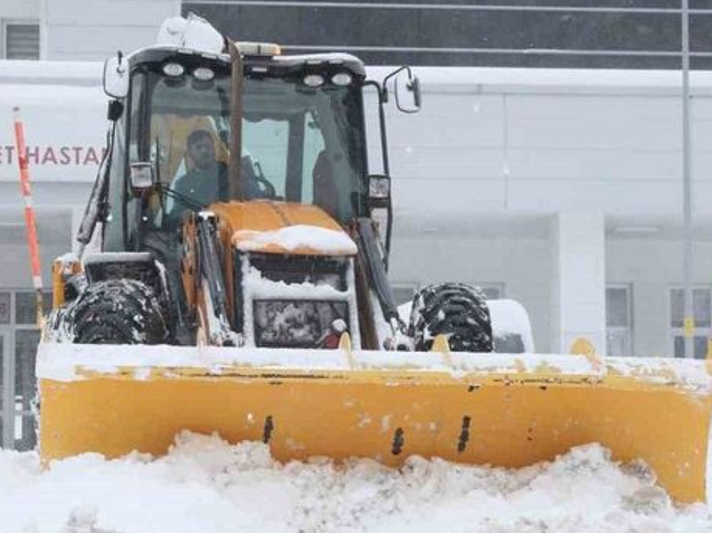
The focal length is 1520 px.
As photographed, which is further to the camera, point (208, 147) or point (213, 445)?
point (208, 147)

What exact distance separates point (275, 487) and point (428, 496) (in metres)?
0.70

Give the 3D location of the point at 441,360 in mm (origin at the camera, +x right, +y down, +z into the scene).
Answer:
(387, 426, 6913)

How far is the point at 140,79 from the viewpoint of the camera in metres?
8.74

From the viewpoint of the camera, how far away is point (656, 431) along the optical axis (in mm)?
7408

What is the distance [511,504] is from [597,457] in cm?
67

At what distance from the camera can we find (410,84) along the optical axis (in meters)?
8.54

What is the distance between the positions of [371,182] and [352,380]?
242 cm

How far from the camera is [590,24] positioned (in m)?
21.9

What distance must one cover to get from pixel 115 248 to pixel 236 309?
154cm

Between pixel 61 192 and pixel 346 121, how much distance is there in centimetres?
884

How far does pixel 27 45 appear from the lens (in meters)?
22.9

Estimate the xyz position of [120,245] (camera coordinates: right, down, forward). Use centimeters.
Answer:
(-138, -12, 893)

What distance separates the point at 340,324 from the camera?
25.6 feet

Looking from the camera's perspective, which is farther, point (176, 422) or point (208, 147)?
point (208, 147)

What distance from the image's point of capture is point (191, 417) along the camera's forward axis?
7.06 meters

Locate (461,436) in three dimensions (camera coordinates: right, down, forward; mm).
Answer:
(506, 814, 7297)

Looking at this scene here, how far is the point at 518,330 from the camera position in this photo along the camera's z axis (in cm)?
1019

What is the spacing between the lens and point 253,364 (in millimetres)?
6721

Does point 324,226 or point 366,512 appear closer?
point 366,512

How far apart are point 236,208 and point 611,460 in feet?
8.02
